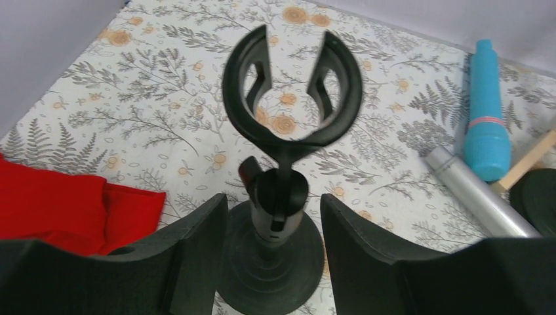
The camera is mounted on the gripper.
Give the 3D distance separating point (219, 128) and the empty round clip located at (292, 85). Use centimetres. Roughly is fine. 11
Give the 3D distance separating the black microphone stand located at (272, 259) and the blue microphone located at (486, 115). Use centimetres. Roughly is fine. 30
Give the 3D distance separating point (505, 65) and point (171, 34). Use centimetres. Roughly is fine. 50
Give the 3D distance separating point (57, 208) and point (246, 195). Use centimetres. Roughly is fine. 17
